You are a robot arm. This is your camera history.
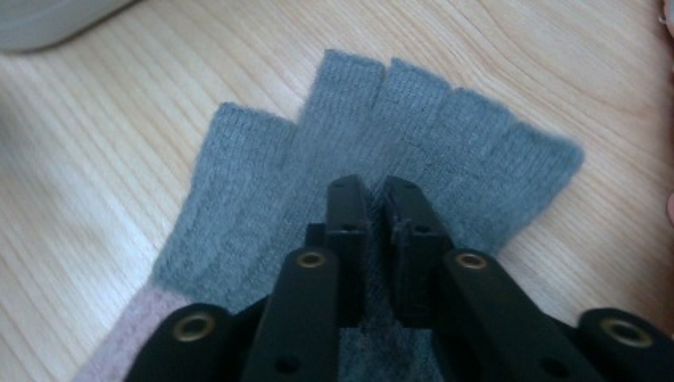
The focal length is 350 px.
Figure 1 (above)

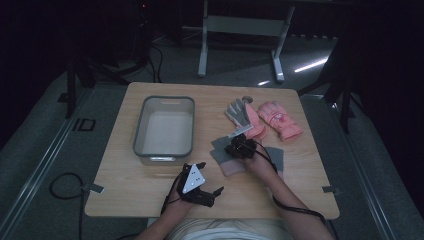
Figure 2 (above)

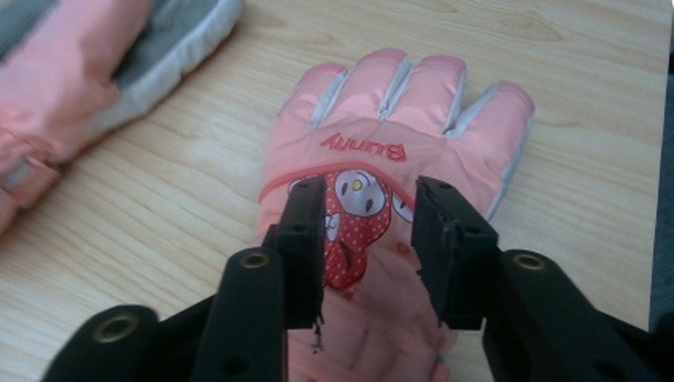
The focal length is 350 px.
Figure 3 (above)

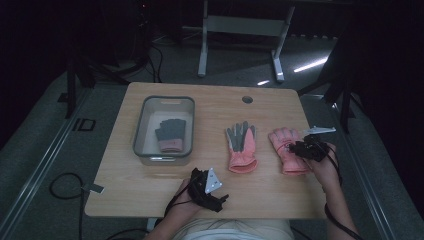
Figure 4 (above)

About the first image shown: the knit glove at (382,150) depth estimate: 102 mm
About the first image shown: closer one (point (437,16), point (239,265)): point (239,265)
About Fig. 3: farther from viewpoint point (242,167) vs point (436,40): point (436,40)
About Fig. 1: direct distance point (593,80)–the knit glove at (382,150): 103 mm
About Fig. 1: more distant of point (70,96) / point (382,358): point (70,96)
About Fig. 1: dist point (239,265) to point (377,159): 48 mm
